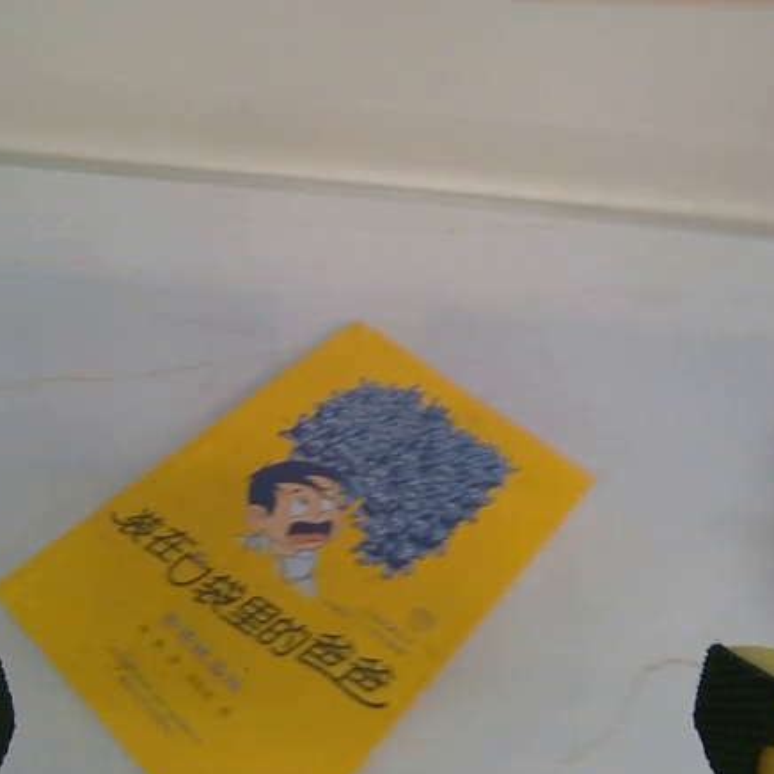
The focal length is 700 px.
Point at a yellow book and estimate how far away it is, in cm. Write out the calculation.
Location: (260, 604)
Edges: (118, 738), (500, 416)
Span in pixels = √((500 − 118)² + (738 − 416)²) = 500 px
Real span ≈ 20.8 cm
Depth = focal length × real span ÷ span in pixels = 700 × 20.8 ÷ 500 = 29.1 cm
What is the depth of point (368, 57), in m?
0.415
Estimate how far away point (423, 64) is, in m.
0.416
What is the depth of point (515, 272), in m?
0.412
